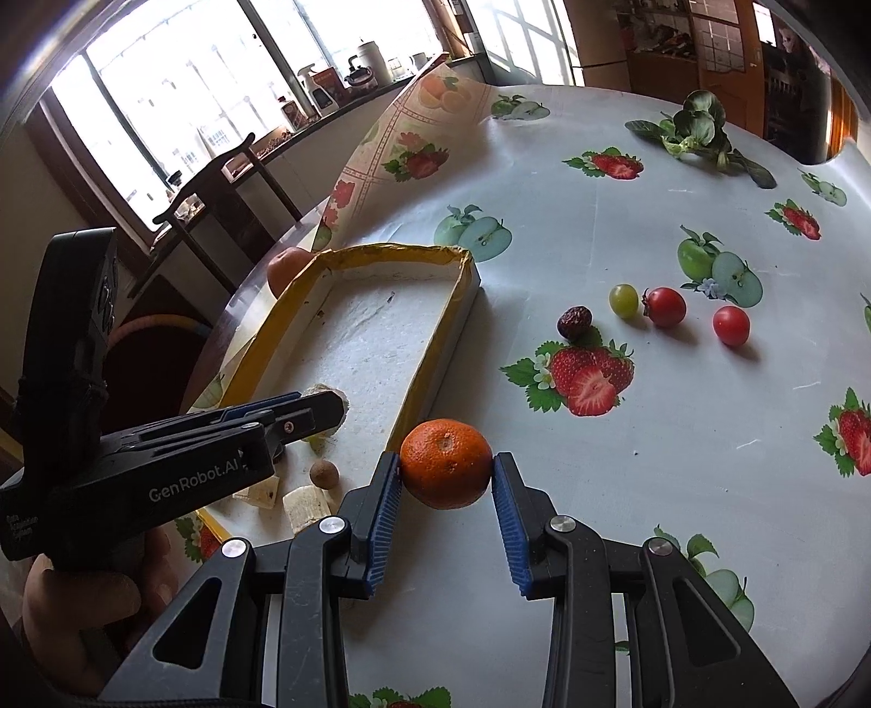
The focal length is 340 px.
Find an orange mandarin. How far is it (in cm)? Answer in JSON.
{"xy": [447, 462], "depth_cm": 11.3}
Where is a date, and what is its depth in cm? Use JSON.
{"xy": [573, 322], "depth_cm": 22.6}
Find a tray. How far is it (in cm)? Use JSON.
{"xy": [436, 349], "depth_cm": 23.0}
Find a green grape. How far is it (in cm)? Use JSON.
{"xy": [622, 300], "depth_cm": 22.2}
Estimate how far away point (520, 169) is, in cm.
33.4
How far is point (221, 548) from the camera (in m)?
0.063
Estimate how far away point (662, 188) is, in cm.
26.2
